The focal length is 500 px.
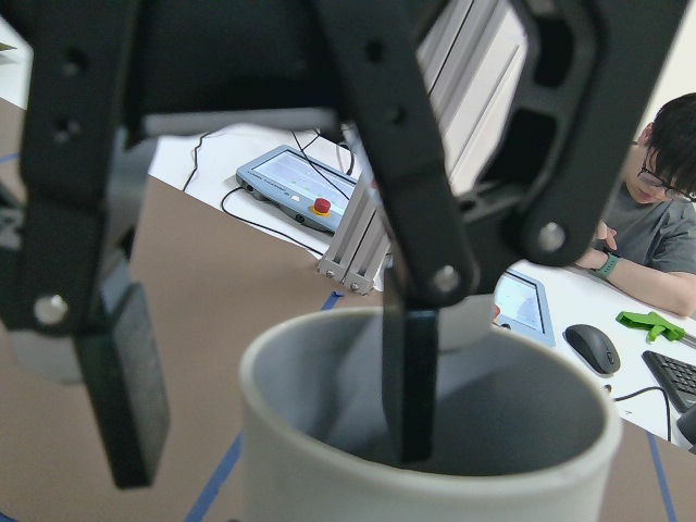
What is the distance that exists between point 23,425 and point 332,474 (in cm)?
33.4

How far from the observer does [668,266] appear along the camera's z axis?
1229mm

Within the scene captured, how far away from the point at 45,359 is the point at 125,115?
4.8cm

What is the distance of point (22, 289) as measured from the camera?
86 mm

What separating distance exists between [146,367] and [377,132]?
73 mm

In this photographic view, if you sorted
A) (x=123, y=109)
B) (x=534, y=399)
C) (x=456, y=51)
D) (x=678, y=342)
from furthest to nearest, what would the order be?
(x=678, y=342)
(x=456, y=51)
(x=534, y=399)
(x=123, y=109)

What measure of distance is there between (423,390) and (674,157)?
1.194 meters

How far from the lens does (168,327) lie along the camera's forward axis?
451mm

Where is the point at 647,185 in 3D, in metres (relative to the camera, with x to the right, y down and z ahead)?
(0.679, -0.168, 1.143)

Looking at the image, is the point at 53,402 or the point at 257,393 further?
the point at 53,402

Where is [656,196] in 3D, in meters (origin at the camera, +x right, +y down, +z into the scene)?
(0.707, -0.145, 1.156)

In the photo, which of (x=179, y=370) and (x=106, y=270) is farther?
(x=179, y=370)

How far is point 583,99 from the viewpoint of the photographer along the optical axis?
0.087m

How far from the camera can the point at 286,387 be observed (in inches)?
5.49

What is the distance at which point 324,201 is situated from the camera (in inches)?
34.55

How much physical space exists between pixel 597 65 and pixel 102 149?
8.2 centimetres

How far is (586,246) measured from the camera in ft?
0.311

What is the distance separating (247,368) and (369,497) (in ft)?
0.143

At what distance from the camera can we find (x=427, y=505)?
88mm

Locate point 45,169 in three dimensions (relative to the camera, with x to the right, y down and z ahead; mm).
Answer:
(-48, -14, 79)

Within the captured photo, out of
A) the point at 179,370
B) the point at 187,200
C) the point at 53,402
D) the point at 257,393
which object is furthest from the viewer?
the point at 187,200

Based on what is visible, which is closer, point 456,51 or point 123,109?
point 123,109

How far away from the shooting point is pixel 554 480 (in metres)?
0.092
